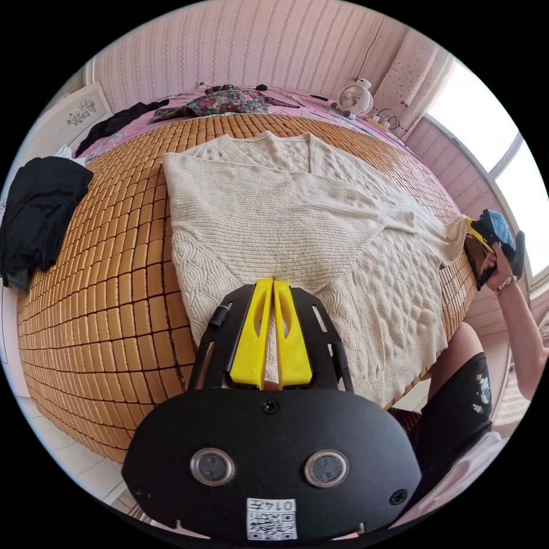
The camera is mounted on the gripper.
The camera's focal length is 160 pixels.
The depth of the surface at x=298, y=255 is 7.4 inches.
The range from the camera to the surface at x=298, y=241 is 7.7 inches.
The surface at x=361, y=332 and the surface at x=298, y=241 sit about 5.3 inches from each other.
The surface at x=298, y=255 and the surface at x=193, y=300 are 4.9 inches apart.
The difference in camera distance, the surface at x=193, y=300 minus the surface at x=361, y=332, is -1.5 inches.
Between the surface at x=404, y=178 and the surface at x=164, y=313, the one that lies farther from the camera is the surface at x=404, y=178.
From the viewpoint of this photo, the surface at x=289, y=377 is 2.4 inches away.
